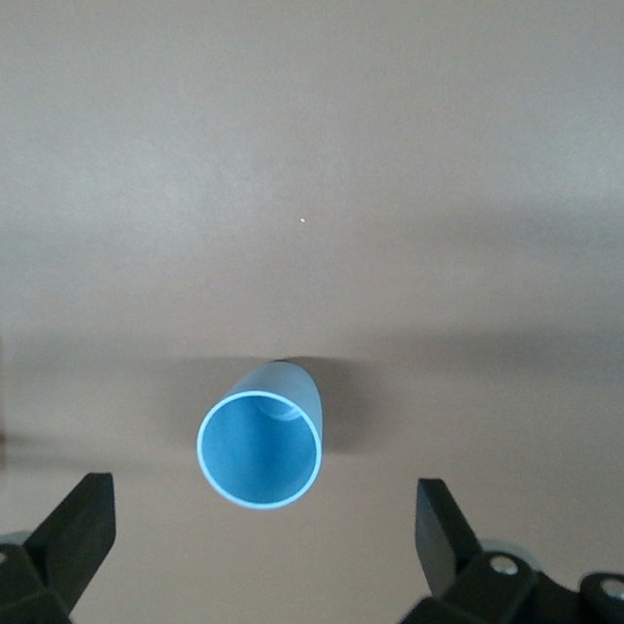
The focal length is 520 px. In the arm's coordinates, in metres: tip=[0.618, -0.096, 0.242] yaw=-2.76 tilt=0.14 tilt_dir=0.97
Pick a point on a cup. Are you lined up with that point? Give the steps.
Cup: at (260, 439)
Going straight down, the gripper lands at: (321, 338)
Gap right in the picture ≈ -0.047 m
Gap up in the picture ≈ -0.073 m
Picture right, in the arm's axes = (cos(yaw), sin(yaw)) = (cos(-2.76), sin(-2.76)) = (-0.928, -0.372)
Picture up, in the arm's axes = (-sin(yaw), cos(yaw)) = (0.372, -0.928)
Move = gap right × picture right + gap up × picture up = -0.047 × (-0.928, -0.372) + (-0.073) × (0.372, -0.928) = (0.016, 0.085) m
Goal = tip + move = (0.618, -0.096) + (0.016, 0.085) = (0.634, -0.011) m
Length of the move = √(0.016² + 0.085²) = 0.086 m
Lined up (within 0.02 m)? 0.086 ≥ 0.02, so no
